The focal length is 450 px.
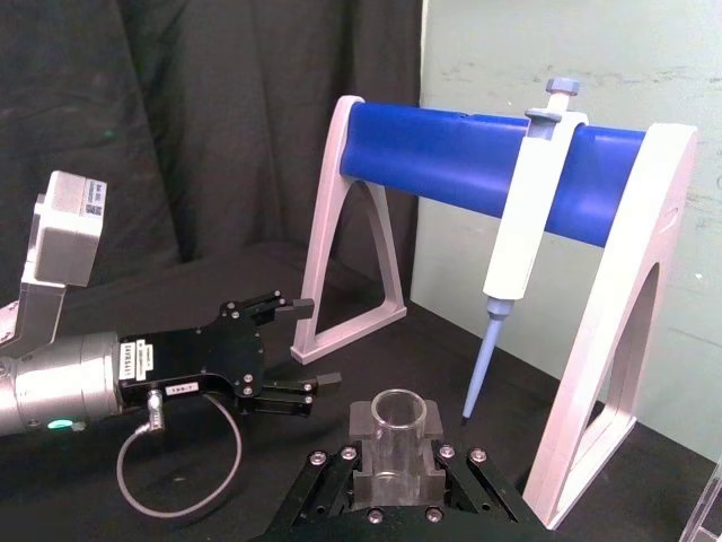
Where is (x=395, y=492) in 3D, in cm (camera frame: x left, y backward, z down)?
(-1.1, -13.6, 6.8)

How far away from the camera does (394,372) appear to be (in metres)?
0.494

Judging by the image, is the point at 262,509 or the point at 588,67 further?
the point at 588,67

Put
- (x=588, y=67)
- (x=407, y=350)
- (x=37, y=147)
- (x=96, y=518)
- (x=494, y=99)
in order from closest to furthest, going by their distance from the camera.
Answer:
(x=96, y=518), (x=407, y=350), (x=37, y=147), (x=588, y=67), (x=494, y=99)

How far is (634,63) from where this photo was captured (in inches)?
23.04

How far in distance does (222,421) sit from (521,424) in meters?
0.286

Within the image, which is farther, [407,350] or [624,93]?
[624,93]

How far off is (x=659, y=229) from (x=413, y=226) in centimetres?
75.9

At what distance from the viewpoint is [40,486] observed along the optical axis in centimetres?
36.0

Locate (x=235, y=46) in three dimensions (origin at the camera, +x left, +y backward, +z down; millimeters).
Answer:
(189, -668, -341)

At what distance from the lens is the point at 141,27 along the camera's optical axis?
0.598m

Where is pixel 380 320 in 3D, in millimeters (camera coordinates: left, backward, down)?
(-27, -574, 62)

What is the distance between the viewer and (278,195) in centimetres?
81.1

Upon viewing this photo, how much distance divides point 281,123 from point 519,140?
1.761 ft

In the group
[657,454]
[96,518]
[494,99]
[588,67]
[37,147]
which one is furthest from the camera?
[494,99]

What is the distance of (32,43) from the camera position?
525mm

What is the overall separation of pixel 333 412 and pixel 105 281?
1.520 feet

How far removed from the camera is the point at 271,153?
770 millimetres

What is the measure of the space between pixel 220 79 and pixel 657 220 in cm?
63.5

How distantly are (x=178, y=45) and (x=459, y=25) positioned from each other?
462 mm

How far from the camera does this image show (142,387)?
29.6 centimetres

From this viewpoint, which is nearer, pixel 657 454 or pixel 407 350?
pixel 657 454

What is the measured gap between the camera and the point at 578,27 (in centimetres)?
62.2
